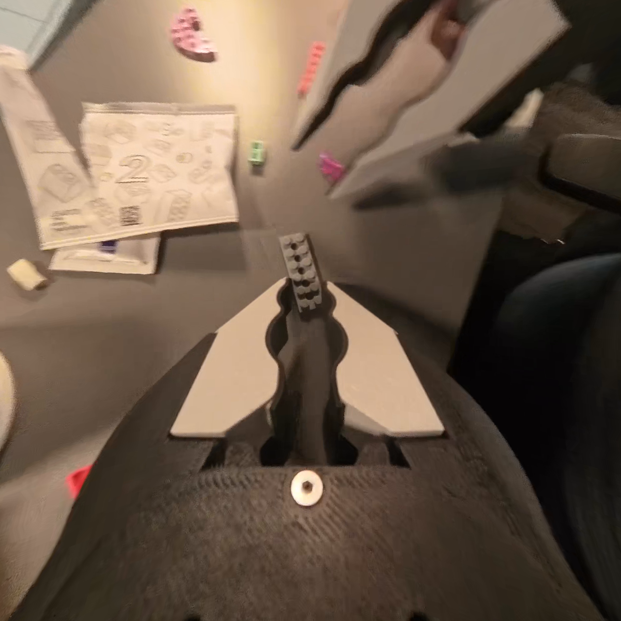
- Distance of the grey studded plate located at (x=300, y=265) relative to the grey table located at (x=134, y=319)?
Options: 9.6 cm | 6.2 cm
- 9.6 cm
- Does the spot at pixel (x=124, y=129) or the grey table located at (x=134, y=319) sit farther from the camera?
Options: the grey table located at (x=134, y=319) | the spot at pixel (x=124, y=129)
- the spot at pixel (x=124, y=129)
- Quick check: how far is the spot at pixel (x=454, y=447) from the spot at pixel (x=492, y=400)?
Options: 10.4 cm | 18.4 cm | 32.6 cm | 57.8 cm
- 18.4 cm
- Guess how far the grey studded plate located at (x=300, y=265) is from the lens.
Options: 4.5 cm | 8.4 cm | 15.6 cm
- 15.6 cm
